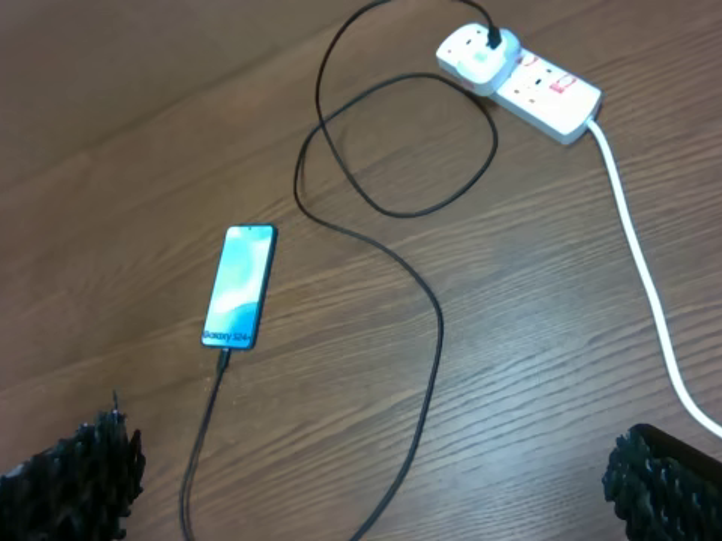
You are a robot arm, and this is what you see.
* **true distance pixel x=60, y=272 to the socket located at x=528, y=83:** 72 centimeters
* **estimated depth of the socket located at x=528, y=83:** 53 centimeters
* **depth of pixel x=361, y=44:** 68 centimeters
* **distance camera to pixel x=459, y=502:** 44 centimeters
